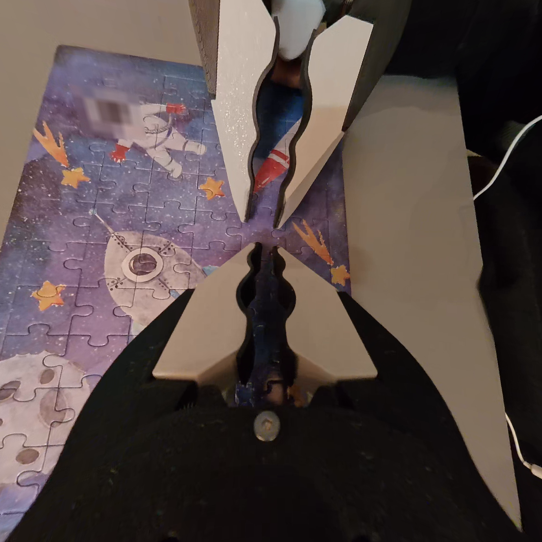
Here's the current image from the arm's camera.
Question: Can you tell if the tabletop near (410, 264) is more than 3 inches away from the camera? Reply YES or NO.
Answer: YES

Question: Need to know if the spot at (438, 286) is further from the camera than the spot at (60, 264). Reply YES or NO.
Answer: YES

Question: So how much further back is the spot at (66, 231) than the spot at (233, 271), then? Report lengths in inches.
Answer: I'd say 1.3 inches.

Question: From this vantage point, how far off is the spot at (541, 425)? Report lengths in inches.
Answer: That's 5.5 inches.

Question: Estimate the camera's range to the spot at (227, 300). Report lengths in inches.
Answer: It's 3.6 inches away.

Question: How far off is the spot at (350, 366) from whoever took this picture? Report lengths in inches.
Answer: The camera is 2.6 inches from the spot at (350, 366).

